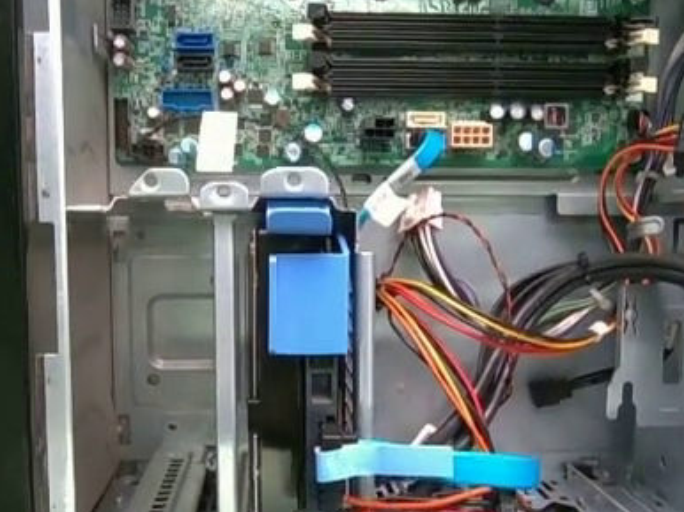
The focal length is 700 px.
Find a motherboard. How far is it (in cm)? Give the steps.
Pixel: (326, 2)
Opposite edges: (110, 7), (649, 7)
Apparent size = 649 - 110 = 539 px
Actual size ≈ 24.1 cm
Distance from the camera = focal length * actual size / apparent size = 700 * 24.1 / 539 = 31.3 cm
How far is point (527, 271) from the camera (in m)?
0.337
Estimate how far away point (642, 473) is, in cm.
33.2
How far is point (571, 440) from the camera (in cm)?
34.9
